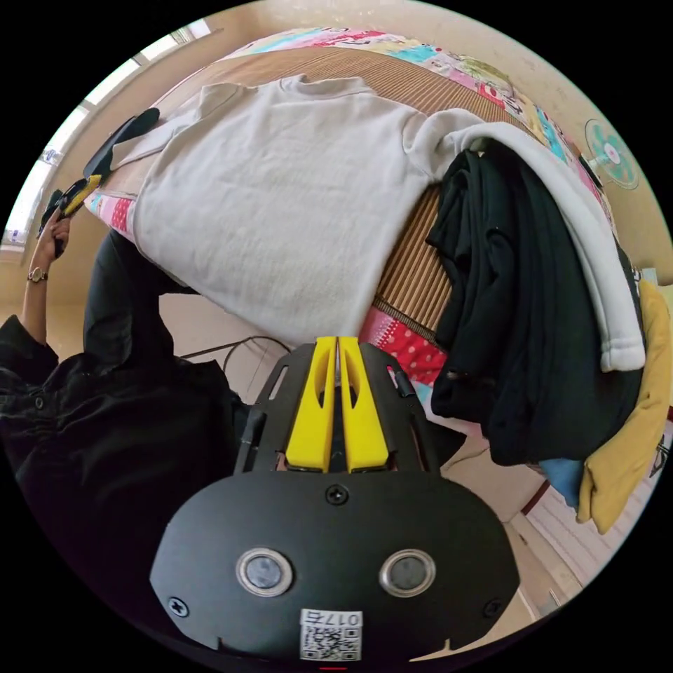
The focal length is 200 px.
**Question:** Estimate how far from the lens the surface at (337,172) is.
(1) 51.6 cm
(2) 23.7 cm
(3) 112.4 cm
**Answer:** (2)

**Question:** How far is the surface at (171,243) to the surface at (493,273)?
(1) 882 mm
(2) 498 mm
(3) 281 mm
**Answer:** (2)

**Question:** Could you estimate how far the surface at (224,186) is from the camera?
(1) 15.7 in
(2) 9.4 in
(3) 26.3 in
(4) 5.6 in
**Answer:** (2)

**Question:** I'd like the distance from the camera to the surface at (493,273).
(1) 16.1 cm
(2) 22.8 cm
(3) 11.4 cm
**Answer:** (1)

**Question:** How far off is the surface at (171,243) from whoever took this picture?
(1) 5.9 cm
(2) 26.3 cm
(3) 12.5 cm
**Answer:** (2)

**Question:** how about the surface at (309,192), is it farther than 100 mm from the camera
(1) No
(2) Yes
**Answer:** (2)

